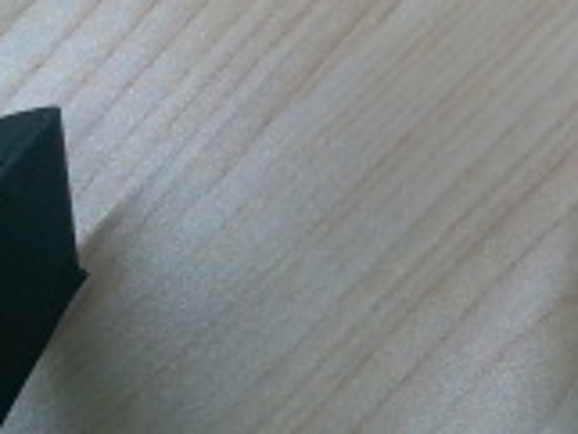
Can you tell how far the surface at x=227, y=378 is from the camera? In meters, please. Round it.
about 0.10 m
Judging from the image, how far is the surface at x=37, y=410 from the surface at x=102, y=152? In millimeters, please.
about 36 mm
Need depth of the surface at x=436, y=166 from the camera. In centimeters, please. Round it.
about 11 cm
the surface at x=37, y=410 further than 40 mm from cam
yes
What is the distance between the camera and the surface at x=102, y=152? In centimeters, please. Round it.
about 11 cm
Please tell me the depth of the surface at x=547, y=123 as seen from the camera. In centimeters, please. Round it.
about 11 cm
